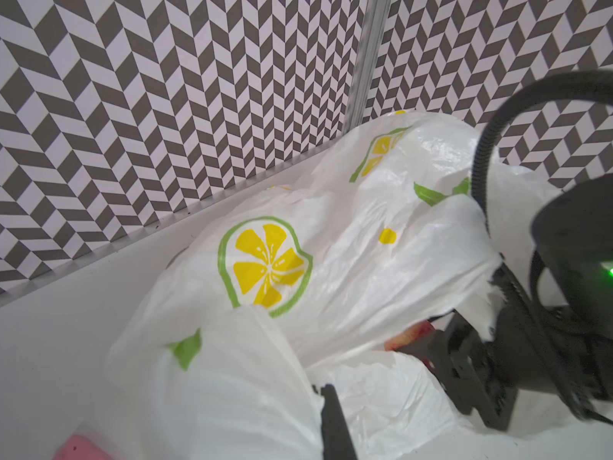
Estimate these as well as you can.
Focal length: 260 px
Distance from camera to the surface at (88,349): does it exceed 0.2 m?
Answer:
yes
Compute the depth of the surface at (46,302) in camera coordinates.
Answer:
about 0.324 m
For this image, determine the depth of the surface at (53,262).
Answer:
about 0.347 m
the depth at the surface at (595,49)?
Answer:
about 0.357 m
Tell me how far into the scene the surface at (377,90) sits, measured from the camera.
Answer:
about 0.610 m
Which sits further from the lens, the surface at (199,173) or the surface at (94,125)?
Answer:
the surface at (199,173)
